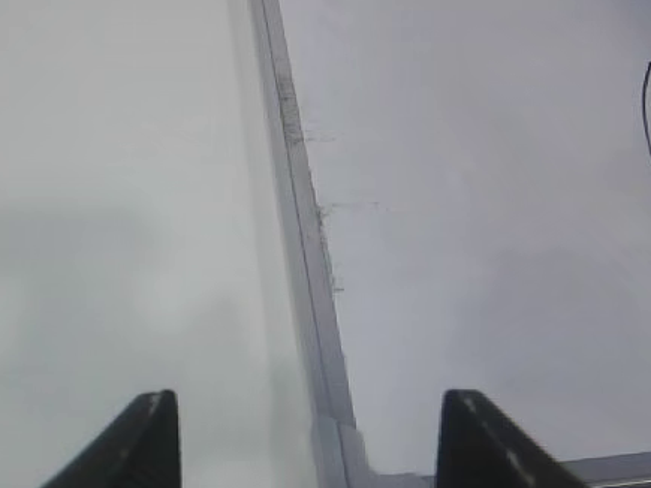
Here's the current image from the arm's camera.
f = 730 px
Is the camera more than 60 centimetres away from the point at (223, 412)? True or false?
false
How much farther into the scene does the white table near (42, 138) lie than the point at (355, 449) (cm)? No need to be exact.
About 11 centimetres further away.
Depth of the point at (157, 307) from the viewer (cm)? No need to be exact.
Maybe 35 centimetres.
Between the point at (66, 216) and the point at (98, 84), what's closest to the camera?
Looks like the point at (66, 216).
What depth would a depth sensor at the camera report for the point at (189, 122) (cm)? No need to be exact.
Approximately 43 centimetres.
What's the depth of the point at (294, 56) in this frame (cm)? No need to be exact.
About 47 centimetres.
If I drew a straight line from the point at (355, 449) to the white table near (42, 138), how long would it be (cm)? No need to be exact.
approx 25 centimetres
